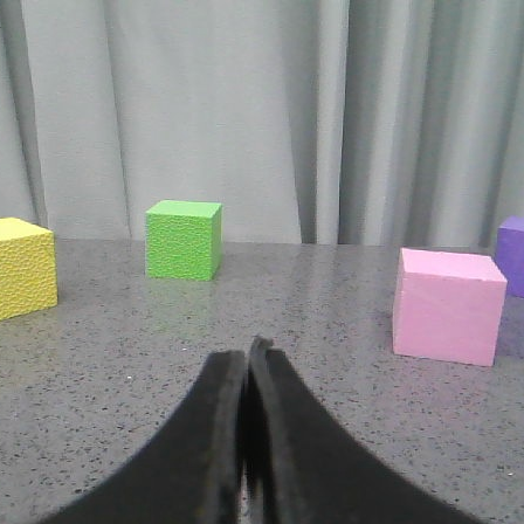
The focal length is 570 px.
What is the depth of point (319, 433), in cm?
8.3
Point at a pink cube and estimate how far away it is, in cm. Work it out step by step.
Position in the image: (448, 304)
Edge pixels: (441, 359), (455, 254)
Size in pixels = √((455 - 441)² + (359 - 254)²) = 106 px
True size ≈ 7.5 cm
Depth = focal length · true size / size in pixels = 570 · 7.5 / 106 = 40.3 cm
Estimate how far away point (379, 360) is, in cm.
38.0
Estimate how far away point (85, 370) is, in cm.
35.3
